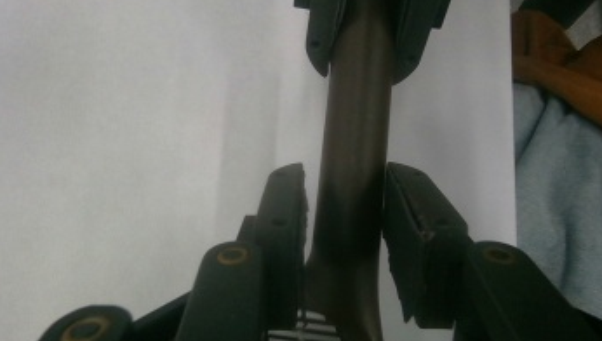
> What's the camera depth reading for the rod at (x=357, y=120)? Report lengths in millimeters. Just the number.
86
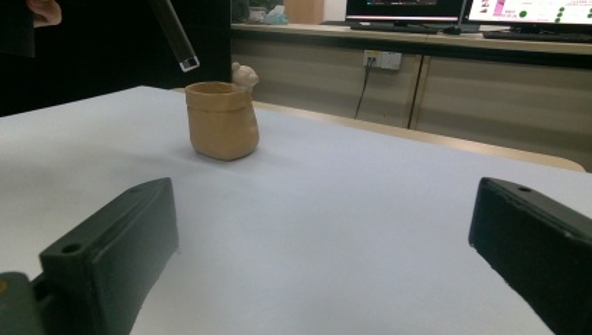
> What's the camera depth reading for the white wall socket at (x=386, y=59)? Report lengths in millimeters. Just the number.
1395
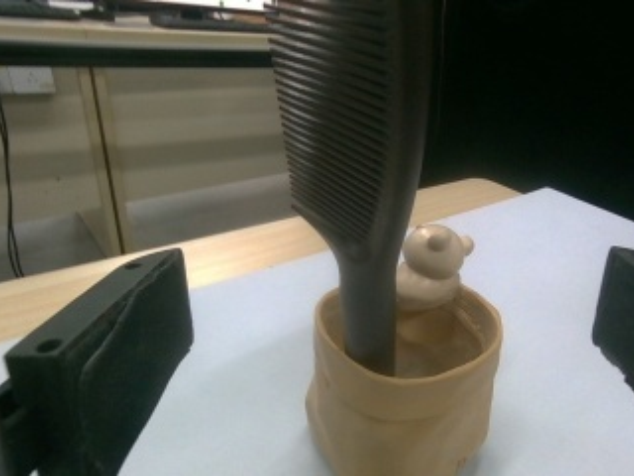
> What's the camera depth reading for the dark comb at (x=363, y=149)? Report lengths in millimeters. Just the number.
101
